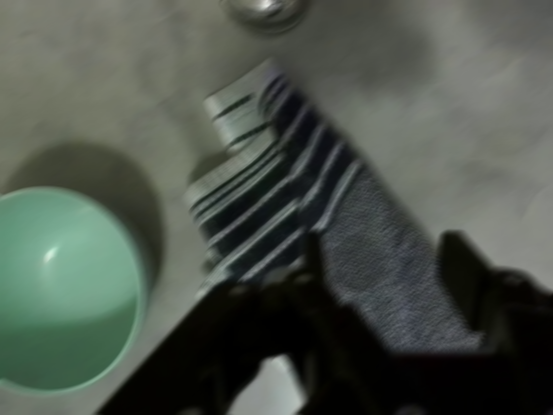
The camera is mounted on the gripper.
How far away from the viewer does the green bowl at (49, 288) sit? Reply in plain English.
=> Roughly 15.4 inches.
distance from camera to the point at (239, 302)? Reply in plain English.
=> I'd estimate 4.4 inches.
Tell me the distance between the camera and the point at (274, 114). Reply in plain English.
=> I'd estimate 14.6 inches.
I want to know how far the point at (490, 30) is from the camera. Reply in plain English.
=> Maybe 13.7 inches.
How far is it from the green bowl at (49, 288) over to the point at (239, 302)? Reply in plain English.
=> The distance is about 13.5 inches.
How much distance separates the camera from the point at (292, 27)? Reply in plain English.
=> Around 14.5 inches.
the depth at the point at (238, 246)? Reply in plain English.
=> The camera is 14.0 inches from the point at (238, 246).
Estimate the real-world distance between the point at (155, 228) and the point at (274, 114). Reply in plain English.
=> Straight line: 5.9 inches.
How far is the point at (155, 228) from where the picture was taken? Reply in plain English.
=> It's 15.6 inches away.
